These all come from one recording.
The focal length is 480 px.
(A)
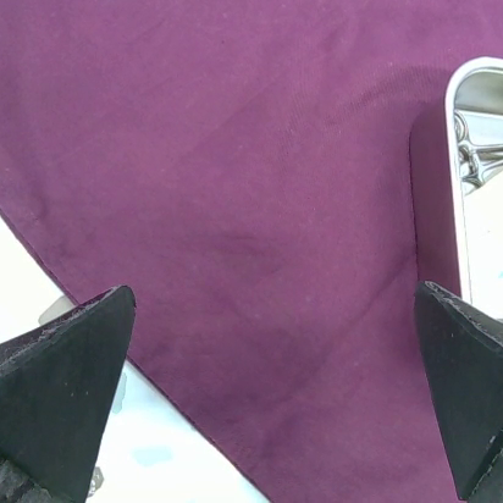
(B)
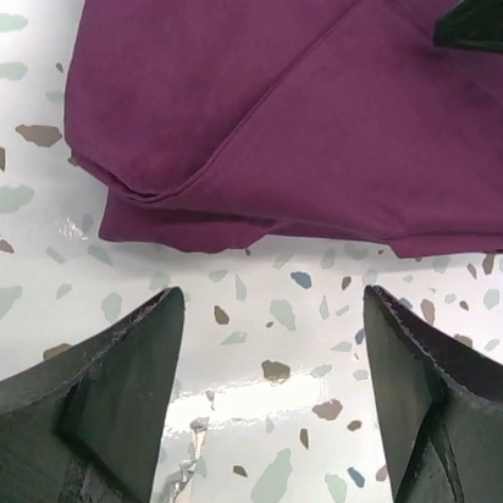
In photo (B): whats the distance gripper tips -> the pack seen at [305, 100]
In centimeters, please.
12.4 centimetres

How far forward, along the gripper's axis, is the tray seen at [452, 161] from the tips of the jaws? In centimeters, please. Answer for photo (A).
7.2 centimetres

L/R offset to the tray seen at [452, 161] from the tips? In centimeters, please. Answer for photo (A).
right 7.4 centimetres

